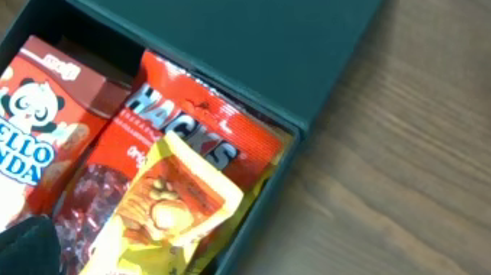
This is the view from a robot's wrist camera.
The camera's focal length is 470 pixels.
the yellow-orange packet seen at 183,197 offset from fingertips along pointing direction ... 140 mm
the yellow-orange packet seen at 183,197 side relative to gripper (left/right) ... left
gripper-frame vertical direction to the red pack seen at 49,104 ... down
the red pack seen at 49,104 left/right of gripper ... left
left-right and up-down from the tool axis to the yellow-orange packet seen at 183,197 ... 55 mm left and 99 mm down
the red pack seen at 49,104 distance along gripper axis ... 180 mm
